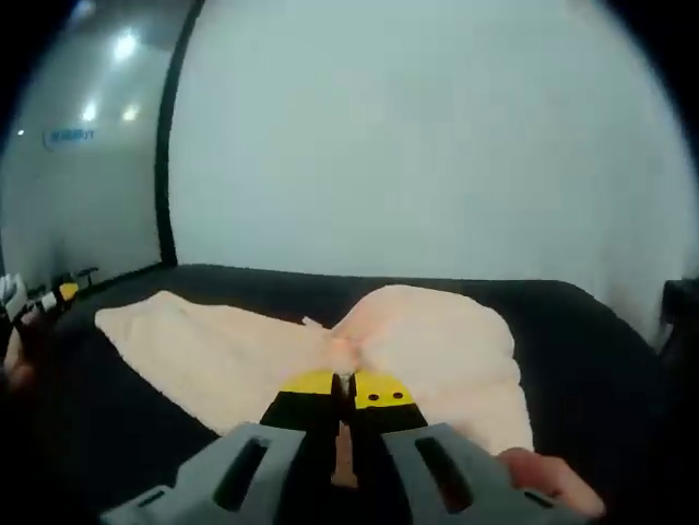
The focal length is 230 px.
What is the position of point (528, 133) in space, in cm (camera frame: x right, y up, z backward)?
(35.7, 25.3, -30.1)

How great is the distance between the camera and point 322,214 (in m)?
0.495

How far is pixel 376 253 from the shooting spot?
0.479 metres

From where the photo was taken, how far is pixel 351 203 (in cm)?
46.8

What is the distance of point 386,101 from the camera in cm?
38.3

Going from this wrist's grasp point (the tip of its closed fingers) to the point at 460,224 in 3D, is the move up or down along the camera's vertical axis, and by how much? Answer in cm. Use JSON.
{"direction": "up", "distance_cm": 12.6}

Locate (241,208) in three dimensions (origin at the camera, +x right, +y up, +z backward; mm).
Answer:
(-287, 141, -562)

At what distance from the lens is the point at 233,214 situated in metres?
0.577

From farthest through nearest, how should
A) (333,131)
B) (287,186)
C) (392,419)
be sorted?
(287,186)
(333,131)
(392,419)

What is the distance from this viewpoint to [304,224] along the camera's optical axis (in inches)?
20.30

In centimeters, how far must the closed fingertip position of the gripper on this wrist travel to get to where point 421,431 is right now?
7.5

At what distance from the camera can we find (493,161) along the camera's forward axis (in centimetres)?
34.9

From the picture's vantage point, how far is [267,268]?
1.914 feet

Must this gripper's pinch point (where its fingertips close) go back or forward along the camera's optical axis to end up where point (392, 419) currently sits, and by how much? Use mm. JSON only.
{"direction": "back", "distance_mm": 65}

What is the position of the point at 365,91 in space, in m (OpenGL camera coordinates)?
(0.035, 0.357, -0.389)

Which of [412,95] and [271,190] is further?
[271,190]

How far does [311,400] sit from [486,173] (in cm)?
45.6

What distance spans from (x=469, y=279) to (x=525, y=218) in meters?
0.178

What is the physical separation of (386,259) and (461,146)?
280 millimetres

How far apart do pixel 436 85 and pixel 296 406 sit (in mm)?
523

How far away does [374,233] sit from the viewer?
47.0 cm

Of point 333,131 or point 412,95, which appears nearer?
point 412,95

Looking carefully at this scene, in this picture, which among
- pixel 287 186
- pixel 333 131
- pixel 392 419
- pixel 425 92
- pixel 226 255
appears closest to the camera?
pixel 392 419

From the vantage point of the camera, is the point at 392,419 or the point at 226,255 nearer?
the point at 392,419

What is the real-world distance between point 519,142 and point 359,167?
34.0 centimetres

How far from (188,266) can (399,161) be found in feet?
2.308

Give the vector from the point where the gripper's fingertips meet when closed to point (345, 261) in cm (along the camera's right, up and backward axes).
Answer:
(-1.8, 5.3, -37.9)
